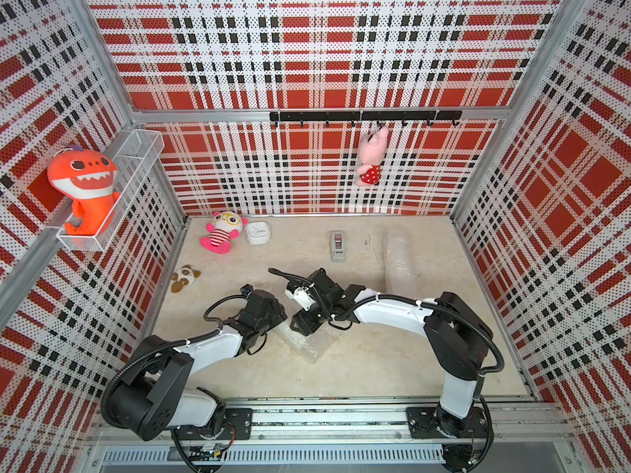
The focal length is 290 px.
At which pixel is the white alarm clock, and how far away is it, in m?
(258, 232), 1.142 m
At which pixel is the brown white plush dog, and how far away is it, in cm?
(185, 275), 101.4 cm
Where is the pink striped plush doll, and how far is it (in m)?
(225, 226), 1.118 m
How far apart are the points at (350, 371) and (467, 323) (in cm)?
48.7
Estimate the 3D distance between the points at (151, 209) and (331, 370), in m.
0.844
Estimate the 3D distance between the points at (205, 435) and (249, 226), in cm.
70.3
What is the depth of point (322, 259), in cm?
110.4
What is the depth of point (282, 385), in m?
0.816
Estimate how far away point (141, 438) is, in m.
0.418
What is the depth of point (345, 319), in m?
0.653
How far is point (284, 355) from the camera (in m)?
0.869
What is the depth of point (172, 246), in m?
1.204
